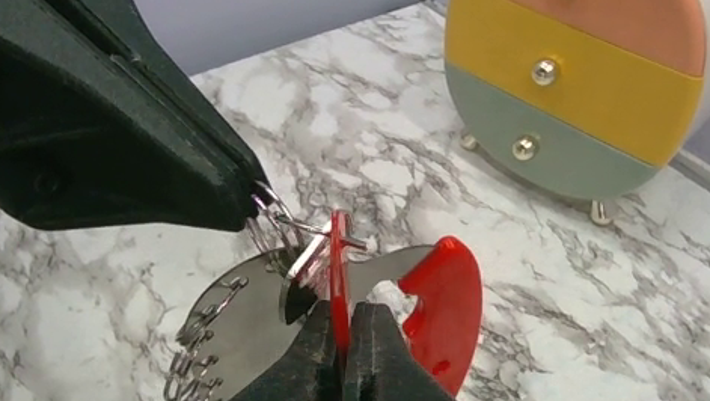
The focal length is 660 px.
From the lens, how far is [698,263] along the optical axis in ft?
1.824

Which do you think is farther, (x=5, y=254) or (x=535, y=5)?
(x=5, y=254)

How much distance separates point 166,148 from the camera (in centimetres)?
13.4

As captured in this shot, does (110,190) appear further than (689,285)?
No

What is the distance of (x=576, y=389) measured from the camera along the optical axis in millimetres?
464

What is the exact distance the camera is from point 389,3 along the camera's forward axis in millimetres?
931

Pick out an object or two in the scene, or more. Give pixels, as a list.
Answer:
- red key [339,263]
- silver blade [246,306]

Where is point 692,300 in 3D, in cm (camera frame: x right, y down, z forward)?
(28.1, 8.3, 52.6)

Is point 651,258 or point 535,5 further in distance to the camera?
point 651,258

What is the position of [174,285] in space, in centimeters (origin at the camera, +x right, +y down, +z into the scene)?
(-14.7, 7.0, 53.5)

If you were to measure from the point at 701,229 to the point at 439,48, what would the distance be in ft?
1.236

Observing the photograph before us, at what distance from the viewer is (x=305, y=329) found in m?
0.122

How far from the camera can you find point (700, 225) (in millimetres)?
589

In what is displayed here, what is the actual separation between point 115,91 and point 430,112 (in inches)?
23.54

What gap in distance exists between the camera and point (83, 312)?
51.5cm

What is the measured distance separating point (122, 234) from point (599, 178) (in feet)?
1.353

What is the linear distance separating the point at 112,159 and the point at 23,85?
2.8cm

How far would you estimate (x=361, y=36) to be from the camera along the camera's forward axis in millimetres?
828
